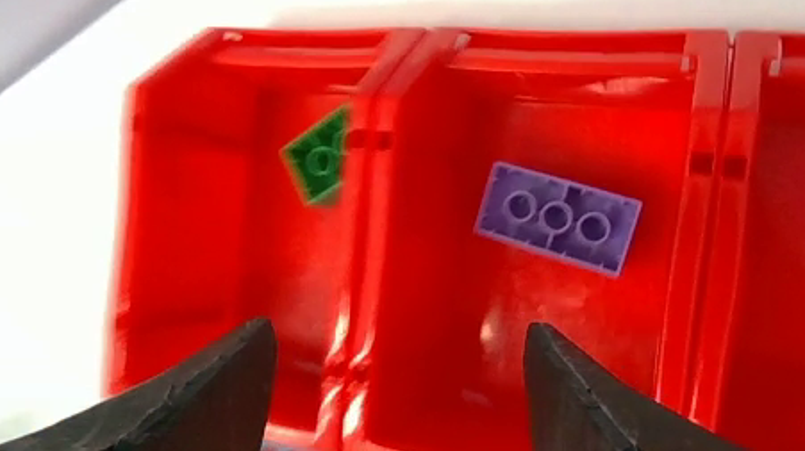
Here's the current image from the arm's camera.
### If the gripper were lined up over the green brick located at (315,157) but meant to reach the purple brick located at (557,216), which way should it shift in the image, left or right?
right

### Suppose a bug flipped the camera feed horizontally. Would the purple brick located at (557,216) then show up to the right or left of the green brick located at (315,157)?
left

